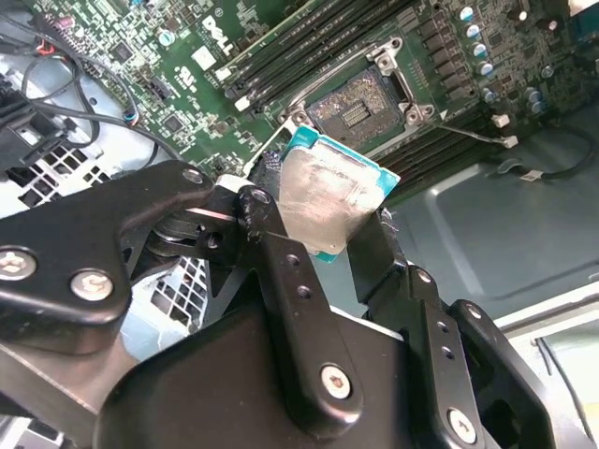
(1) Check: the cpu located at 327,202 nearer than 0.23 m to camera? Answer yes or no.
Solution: Yes
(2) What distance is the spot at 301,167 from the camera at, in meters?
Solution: 0.138
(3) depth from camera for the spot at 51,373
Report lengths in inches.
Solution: 2.1
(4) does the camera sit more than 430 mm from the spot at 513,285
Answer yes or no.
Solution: No
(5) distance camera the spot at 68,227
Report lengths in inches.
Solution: 2.7
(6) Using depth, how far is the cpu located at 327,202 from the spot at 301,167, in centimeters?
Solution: 1.8
